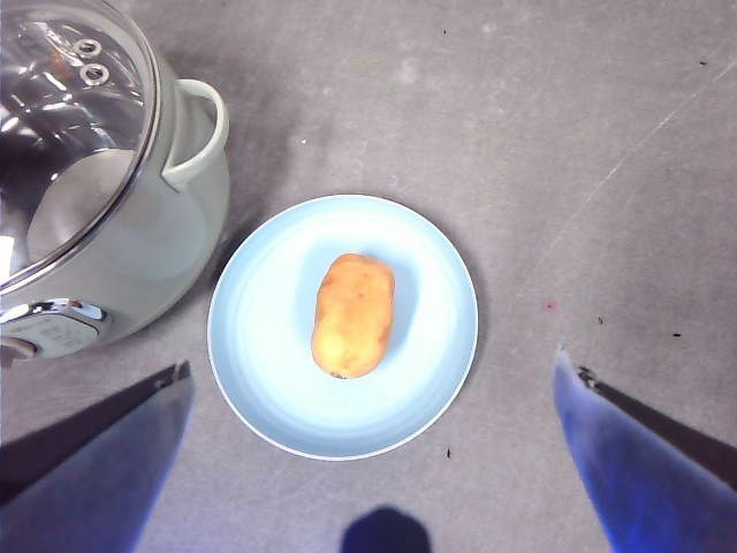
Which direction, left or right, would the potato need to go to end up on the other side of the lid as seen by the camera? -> left
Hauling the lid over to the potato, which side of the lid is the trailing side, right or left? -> left
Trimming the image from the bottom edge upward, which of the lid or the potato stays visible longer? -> the lid
